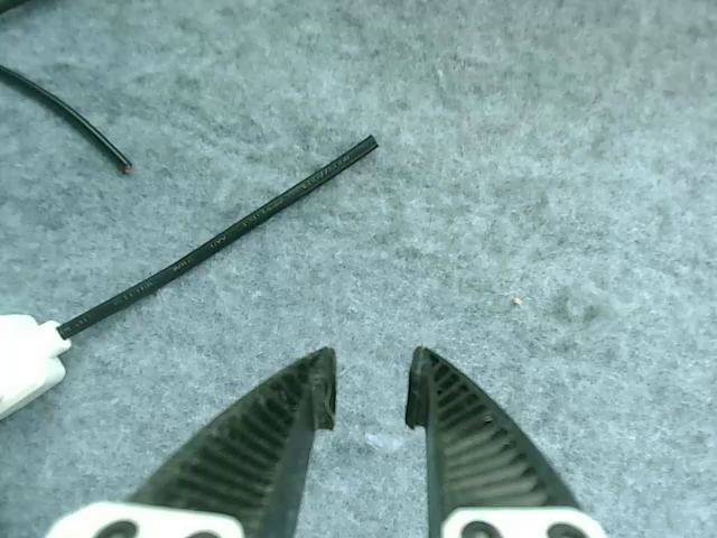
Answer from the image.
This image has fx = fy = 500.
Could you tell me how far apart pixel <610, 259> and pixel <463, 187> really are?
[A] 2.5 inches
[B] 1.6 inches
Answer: [A]
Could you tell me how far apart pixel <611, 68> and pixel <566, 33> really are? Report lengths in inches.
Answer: 0.9 inches
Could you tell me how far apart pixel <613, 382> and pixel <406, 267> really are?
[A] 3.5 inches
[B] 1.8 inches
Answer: [A]
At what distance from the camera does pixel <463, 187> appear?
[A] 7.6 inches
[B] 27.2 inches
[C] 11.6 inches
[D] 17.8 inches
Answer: [A]
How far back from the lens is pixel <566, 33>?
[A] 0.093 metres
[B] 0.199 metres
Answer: [B]
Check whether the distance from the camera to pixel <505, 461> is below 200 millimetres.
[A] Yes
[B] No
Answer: [A]
